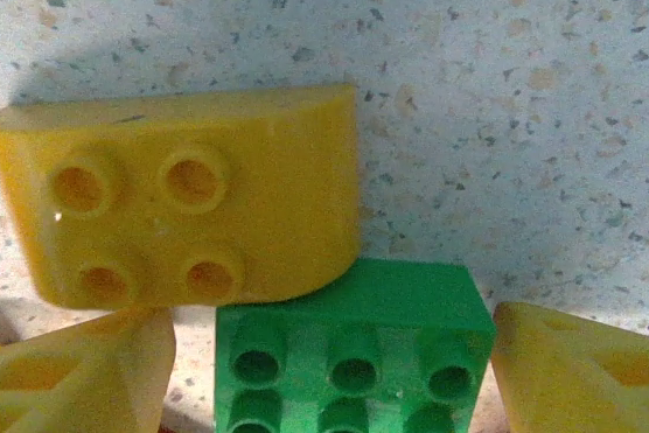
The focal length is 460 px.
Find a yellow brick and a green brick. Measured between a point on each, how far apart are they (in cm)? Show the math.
Yellow brick: at (185, 211), depth ≈ 6.6 cm
Green brick: at (353, 351), depth ≈ 7.3 cm
Offset in the image plane ≈ 3.4 cm
Depth offset = 7.3 - 6.6 = 0.7 cm
Straight-line distance = sqrt(offset in the image plane^2 + depth offset^2) = sqrt(3.4^2 + 0.7^2) = 3.5 cm
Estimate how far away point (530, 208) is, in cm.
9.0
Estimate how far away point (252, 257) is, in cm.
7.1
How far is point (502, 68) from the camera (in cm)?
8.0
